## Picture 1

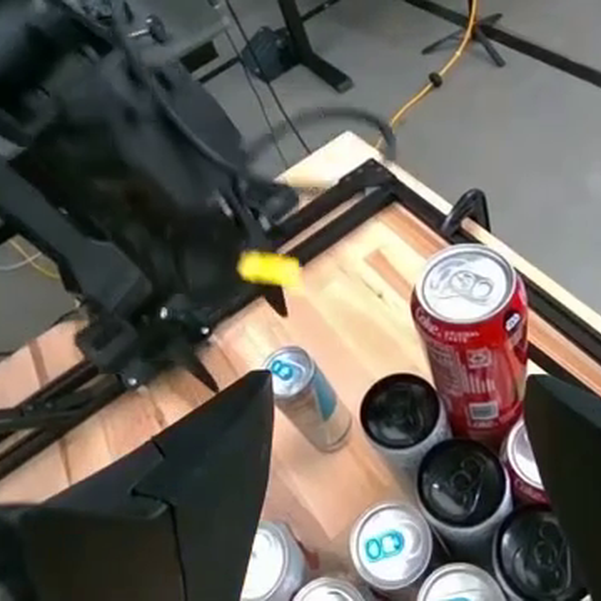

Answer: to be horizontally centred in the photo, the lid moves left.
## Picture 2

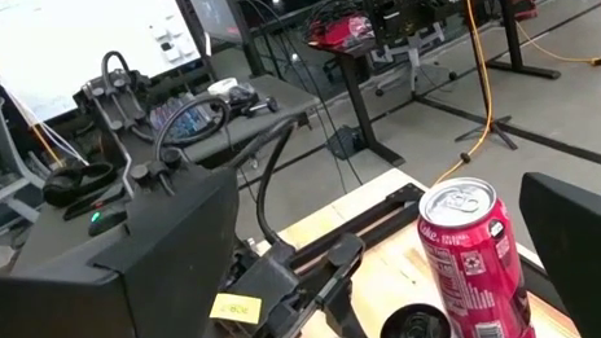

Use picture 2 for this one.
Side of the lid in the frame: right.
